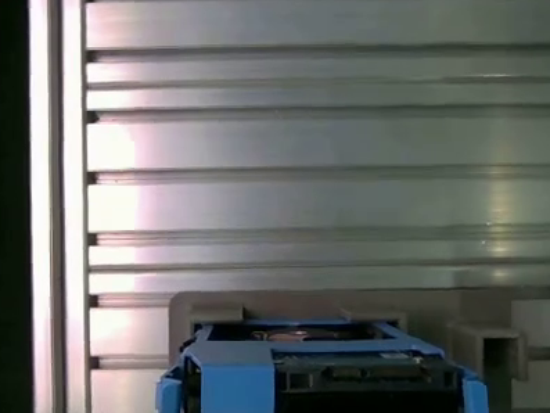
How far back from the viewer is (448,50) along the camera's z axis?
0.367m

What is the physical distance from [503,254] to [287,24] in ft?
0.672

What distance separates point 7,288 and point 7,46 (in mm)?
514

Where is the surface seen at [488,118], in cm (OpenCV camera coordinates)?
(13.8, -5.7, 36.6)

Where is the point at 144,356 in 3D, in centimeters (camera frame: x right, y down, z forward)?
(-8.4, 9.7, 34.4)

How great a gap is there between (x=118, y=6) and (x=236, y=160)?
12.7cm

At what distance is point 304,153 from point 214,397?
0.200 metres

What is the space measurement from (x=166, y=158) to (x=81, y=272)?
0.301 ft

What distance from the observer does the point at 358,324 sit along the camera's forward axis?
311 millimetres

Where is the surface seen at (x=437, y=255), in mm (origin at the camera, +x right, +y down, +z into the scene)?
(104, 32, 359)

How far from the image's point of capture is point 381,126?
0.362 m

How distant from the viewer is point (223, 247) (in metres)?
0.351

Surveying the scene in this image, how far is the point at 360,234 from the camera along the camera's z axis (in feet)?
1.171

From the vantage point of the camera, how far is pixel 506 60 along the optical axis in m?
0.369

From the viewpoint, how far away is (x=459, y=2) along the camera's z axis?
0.369m

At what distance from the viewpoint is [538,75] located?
37.0 centimetres

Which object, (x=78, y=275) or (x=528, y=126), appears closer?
(x=78, y=275)

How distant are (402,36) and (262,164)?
4.85 inches

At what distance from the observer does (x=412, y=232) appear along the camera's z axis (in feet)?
1.178
